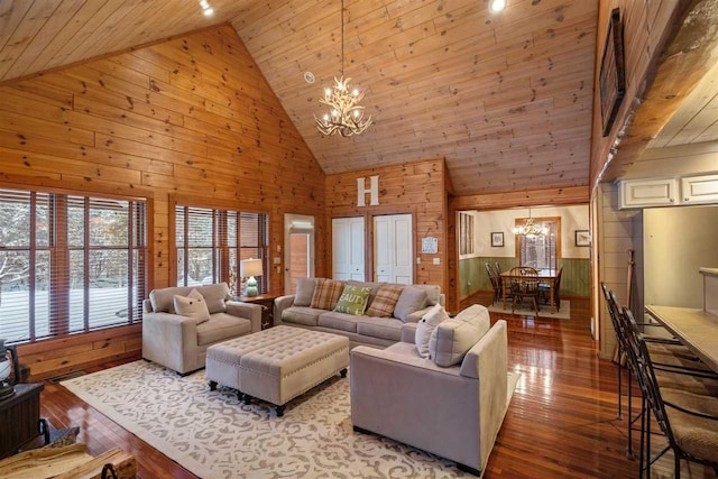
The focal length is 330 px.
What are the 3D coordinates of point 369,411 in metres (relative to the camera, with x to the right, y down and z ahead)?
(0.08, 1.25, 2.40)

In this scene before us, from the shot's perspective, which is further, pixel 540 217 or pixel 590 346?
pixel 540 217

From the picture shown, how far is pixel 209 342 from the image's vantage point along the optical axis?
3.81m

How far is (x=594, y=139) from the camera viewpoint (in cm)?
462

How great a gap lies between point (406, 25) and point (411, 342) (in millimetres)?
4005

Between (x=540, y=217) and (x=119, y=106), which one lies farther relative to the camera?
(x=540, y=217)

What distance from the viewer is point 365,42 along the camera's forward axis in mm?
4715

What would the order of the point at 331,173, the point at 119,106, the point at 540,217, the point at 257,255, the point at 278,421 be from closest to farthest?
the point at 278,421 < the point at 119,106 < the point at 257,255 < the point at 331,173 < the point at 540,217

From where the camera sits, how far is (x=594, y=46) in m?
3.86

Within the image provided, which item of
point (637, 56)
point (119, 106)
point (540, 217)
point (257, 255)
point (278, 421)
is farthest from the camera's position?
point (540, 217)

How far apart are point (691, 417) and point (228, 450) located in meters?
2.68

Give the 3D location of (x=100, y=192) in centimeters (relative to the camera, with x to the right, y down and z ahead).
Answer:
(-312, -57, 396)

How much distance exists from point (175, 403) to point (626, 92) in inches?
163

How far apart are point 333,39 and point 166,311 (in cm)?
440

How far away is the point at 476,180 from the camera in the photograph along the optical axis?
6.30m

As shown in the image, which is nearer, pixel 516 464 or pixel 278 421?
pixel 516 464

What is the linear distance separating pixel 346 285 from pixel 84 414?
3038mm

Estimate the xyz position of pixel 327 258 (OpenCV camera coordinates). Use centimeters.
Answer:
(-73, 43, 745)

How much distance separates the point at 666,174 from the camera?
3.51m

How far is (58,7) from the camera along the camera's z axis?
2.20 meters

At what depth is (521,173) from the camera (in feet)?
19.1

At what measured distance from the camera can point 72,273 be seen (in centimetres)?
377

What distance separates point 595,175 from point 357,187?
418cm
